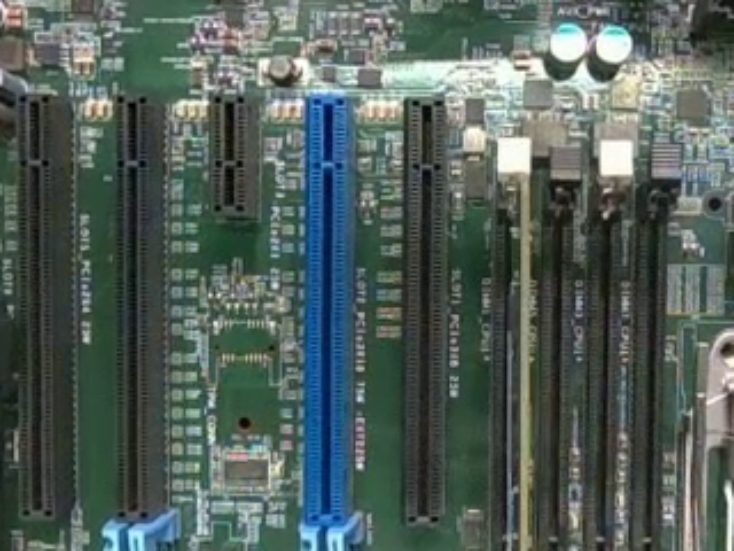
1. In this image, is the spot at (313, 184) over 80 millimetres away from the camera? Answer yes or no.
Yes.
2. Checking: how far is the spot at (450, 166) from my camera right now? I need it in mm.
198 millimetres.
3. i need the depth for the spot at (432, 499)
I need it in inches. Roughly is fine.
7 inches.
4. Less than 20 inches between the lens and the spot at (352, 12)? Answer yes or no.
Yes.
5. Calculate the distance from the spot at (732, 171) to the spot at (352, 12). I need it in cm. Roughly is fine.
9 centimetres.
